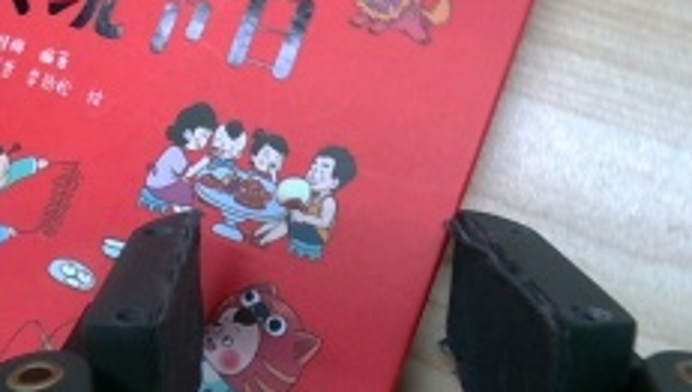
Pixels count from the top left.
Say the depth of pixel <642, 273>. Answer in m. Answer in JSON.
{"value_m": 0.110}
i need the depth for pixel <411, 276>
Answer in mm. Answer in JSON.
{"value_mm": 95}
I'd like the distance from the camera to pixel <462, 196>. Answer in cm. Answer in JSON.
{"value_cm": 9.6}
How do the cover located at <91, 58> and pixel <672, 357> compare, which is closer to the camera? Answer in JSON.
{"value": "pixel <672, 357>"}
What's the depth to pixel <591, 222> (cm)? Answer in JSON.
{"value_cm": 11.3}
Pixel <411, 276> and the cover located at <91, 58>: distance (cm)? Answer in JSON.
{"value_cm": 7.6}
